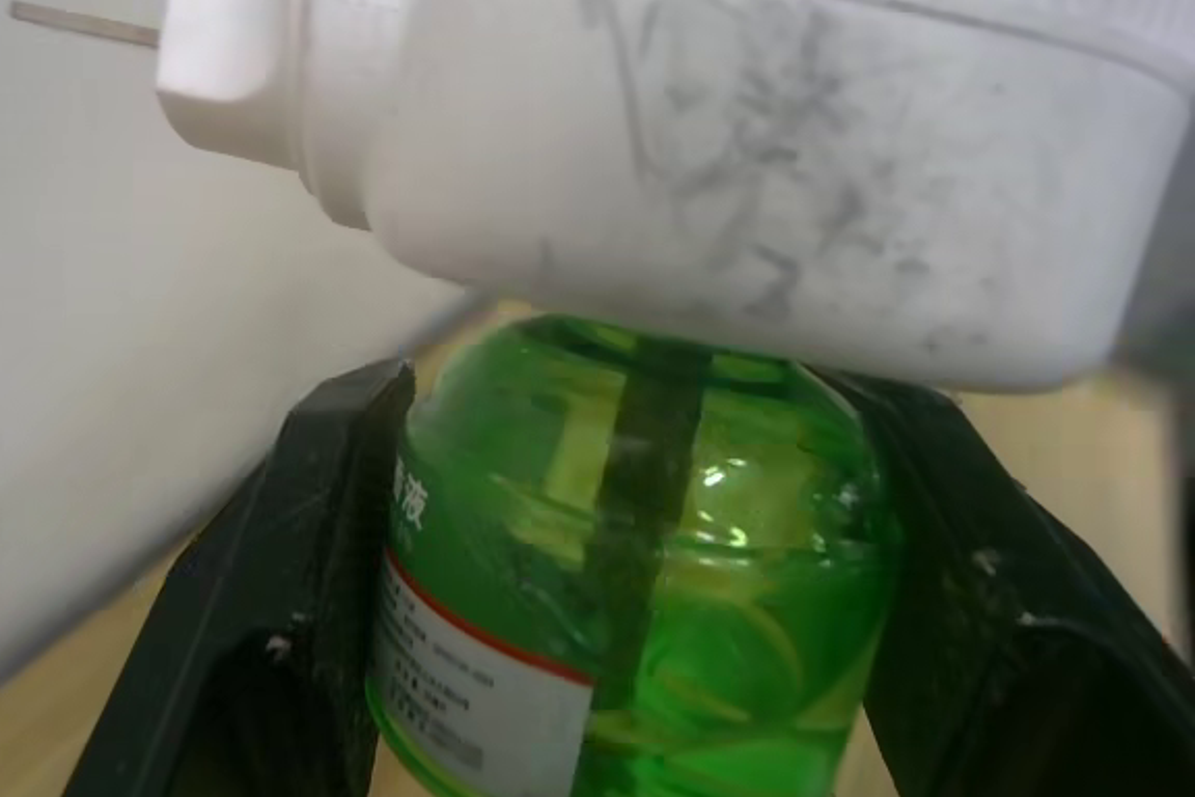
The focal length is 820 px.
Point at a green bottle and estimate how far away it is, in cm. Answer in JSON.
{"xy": [644, 534], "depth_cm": 5.9}
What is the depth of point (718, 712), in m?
0.060
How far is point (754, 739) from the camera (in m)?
0.062
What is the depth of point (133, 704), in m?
0.055
